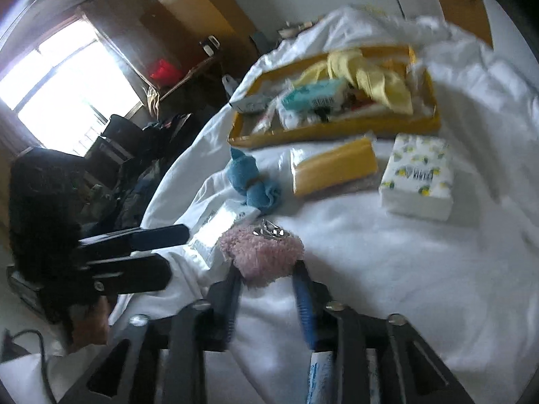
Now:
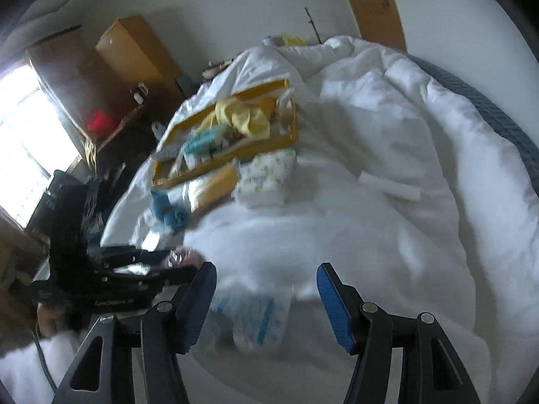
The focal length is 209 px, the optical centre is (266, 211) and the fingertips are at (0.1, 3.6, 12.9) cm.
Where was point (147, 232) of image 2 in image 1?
[218, 203]
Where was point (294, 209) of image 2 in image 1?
[455, 236]
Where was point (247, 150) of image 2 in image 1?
[374, 122]
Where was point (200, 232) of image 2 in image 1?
[311, 229]
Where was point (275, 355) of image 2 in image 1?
out of view
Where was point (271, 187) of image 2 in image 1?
[441, 193]
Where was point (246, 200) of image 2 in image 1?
[398, 201]
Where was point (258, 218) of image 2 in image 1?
[406, 233]
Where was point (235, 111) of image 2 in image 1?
[362, 67]
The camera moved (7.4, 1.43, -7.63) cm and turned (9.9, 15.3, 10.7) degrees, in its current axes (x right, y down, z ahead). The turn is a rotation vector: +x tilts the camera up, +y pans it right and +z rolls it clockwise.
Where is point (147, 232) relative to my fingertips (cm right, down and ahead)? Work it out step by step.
In image 1: (218, 203)
Lens distortion: too large to triangulate
Depth ≈ 29.5 cm
Right of the camera ≈ -19.0 cm
Down from the camera ≈ 3.4 cm
Offset = (right, down, depth) − fingertips = (-19.0, 3.4, 29.5) − (0.1, 3.6, 12.9) = (-19.1, -0.2, 16.6) cm
Would the fingertips close on that exact spot? no
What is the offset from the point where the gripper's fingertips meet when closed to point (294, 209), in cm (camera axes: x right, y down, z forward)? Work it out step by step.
In image 1: (455, 236)
Lens distortion: too large to triangulate
Depth ≈ 20.1 cm
Right of the camera = (x − centre x) × depth / focal length = (294 − 266) × 20.1 / 209 = 2.7 cm
Down from the camera = (y − centre y) × depth / focal length = (209 − 211) × 20.1 / 209 = -0.2 cm
Offset = (right, down, depth) − fingertips = (2.7, -0.2, 20.1) − (0.1, 3.6, 12.9) = (2.6, -3.8, 7.2) cm
Would the fingertips close on that exact spot? no
